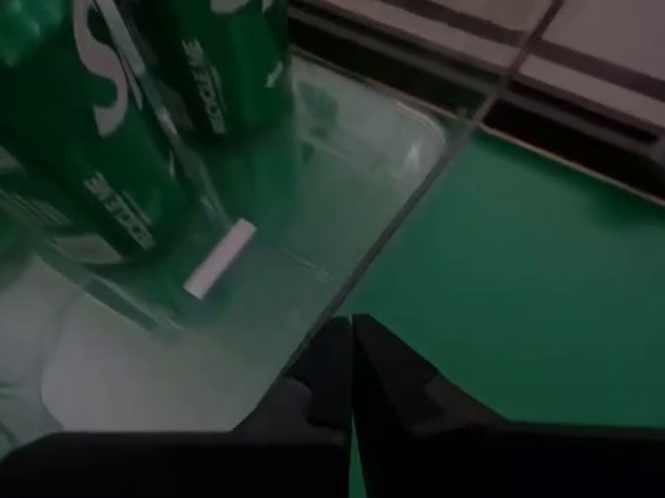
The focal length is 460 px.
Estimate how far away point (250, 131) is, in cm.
21.4
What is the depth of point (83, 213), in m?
0.15
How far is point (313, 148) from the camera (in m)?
0.23
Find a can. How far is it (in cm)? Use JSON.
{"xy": [213, 42], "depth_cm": 16.3}
